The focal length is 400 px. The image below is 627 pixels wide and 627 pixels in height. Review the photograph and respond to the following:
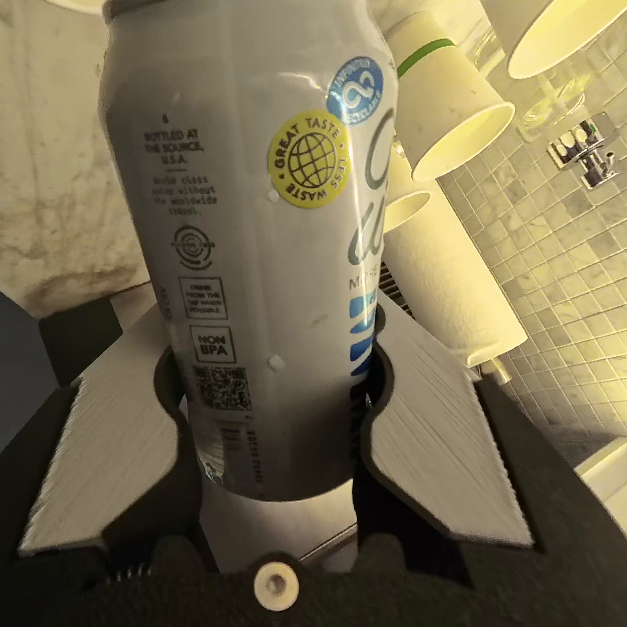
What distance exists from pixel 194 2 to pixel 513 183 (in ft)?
1.891

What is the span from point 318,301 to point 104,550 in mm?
56

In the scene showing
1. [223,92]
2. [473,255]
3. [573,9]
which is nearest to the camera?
[223,92]

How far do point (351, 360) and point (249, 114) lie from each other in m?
0.055

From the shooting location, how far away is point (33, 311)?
1.590 ft

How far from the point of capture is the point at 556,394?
61.0 centimetres

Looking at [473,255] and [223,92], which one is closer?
[223,92]

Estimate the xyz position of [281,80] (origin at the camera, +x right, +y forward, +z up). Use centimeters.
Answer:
(-0.5, 6.3, 3.6)

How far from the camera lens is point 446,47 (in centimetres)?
34.1

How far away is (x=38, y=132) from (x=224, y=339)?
28.5 centimetres

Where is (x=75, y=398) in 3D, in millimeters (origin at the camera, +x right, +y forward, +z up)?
(-52, 81, -18)

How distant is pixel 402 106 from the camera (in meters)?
0.351

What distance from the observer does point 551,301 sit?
56.6 cm

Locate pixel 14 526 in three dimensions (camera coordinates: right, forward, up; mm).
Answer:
(-47, 57, -33)

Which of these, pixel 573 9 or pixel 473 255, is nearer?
pixel 573 9

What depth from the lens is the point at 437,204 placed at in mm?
551

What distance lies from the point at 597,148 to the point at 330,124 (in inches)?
17.49

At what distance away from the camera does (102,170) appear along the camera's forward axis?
12.96 inches

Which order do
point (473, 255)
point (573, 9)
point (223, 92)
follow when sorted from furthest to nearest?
point (473, 255) → point (573, 9) → point (223, 92)

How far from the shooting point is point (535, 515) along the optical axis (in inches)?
2.61

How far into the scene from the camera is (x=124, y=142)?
0.228 feet

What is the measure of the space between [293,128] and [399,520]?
6.8cm
